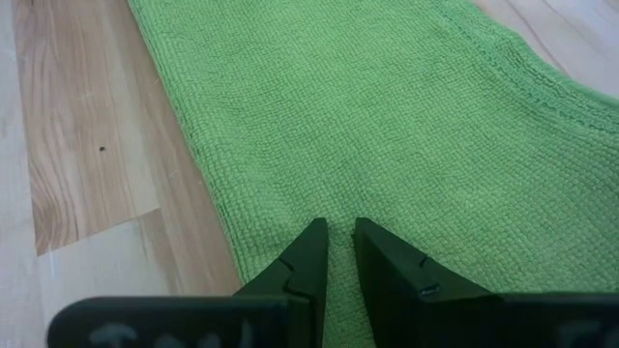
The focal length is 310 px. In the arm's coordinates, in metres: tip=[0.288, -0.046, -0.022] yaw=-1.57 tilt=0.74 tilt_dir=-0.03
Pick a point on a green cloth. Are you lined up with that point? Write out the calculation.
Green cloth: pixel (377, 109)
Where the gripper would land if lowered straight down: (341, 228)
Error right in the picture ≈ 0.016 m
Error up in the picture ≈ 0.048 m
Picture right, in the arm's axes = (cos(yaw), sin(yaw)) = (cos(-1.57), sin(-1.57)) = (0.001, -1.000)
Picture up, in the arm's axes = (-sin(yaw), cos(yaw)) = (1.000, 0.001)
Move = error right · picture right + error up · picture up = 0.016 · (0.001, -1.000) + 0.048 · (1.000, 0.001) = (0.048, -0.016) m
Target = tip + move = (0.288, -0.046) + (0.048, -0.016) = (0.336, -0.062) m
Distance to move = √(0.048² + (-0.016)²) = 0.051 m
Lined up (within 0.02 m)? 0.051 ≥ 0.02, so no
